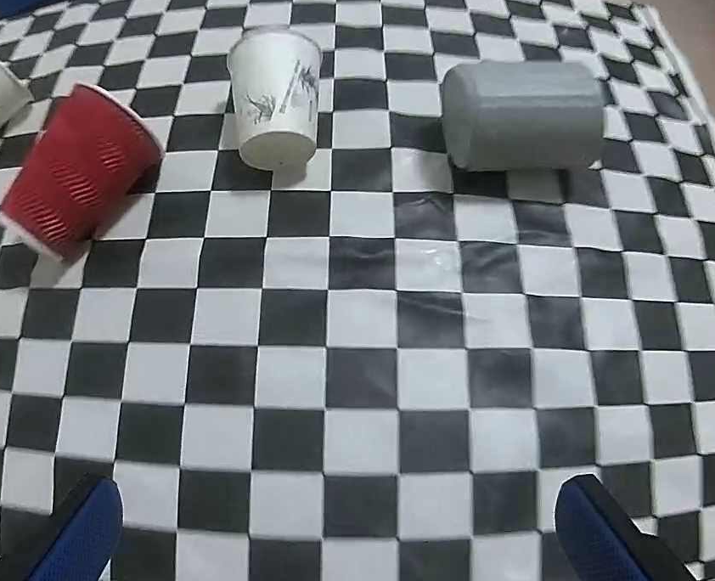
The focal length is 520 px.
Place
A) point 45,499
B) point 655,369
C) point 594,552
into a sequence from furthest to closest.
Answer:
point 655,369, point 45,499, point 594,552

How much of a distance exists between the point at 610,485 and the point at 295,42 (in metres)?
0.37

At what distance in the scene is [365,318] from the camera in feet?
1.08

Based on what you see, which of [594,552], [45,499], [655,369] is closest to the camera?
[594,552]

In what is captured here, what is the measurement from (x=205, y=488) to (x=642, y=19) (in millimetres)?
657

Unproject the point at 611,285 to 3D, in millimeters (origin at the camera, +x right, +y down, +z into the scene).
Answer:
(185, -6, 350)

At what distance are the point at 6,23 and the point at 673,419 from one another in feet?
2.54

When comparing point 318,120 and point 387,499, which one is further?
point 318,120

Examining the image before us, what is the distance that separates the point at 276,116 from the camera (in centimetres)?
32.6

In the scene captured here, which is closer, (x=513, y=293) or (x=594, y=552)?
(x=594, y=552)

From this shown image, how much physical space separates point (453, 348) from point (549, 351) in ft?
0.22

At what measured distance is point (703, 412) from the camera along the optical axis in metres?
0.31

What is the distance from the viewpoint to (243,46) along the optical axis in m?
0.33

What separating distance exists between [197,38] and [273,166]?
0.18m

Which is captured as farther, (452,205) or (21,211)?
(452,205)

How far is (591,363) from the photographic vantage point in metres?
0.33

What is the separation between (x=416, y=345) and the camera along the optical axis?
1.062 ft

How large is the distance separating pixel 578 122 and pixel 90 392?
36.4 cm

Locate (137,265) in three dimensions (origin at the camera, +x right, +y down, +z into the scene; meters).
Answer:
(-0.150, -0.019, 0.336)

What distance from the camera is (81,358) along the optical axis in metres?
0.31

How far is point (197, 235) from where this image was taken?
0.35 meters

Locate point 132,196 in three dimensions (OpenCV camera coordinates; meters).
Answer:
(-0.165, -0.071, 0.358)

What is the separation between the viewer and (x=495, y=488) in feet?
0.95
